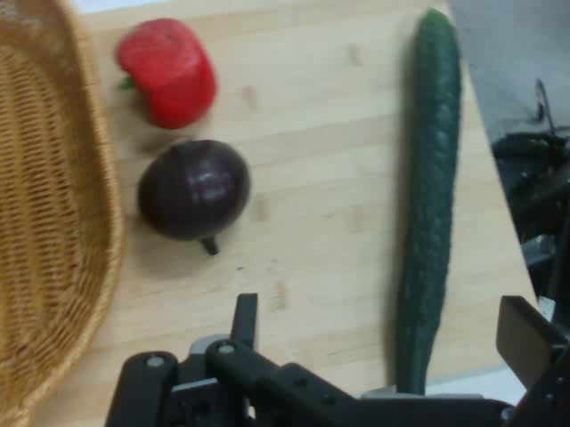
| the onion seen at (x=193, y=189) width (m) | 0.07 |
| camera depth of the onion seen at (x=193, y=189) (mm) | 362 |
